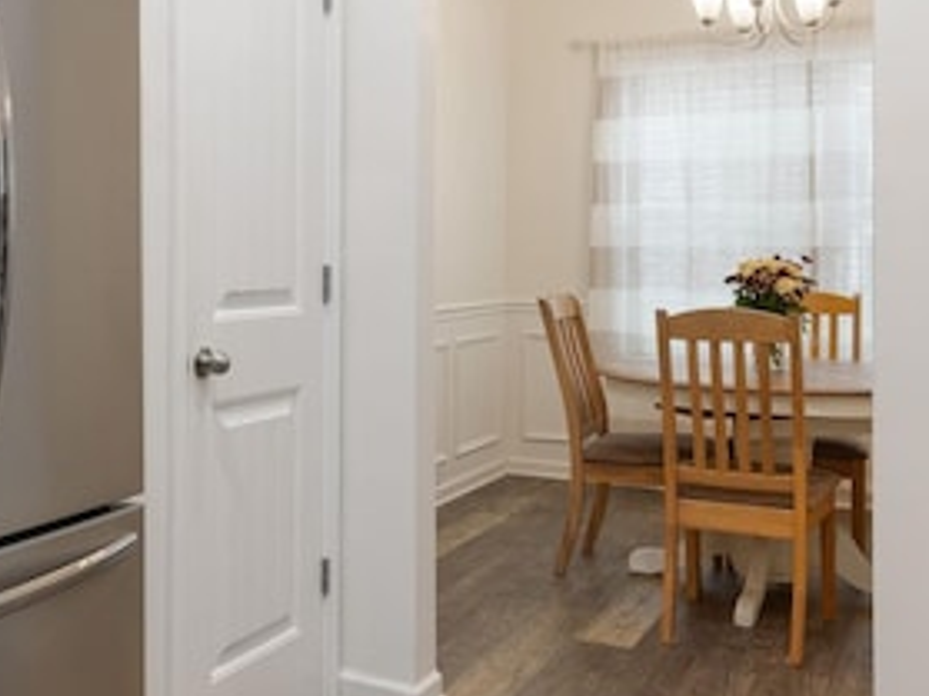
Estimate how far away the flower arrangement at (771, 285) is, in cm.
389.1
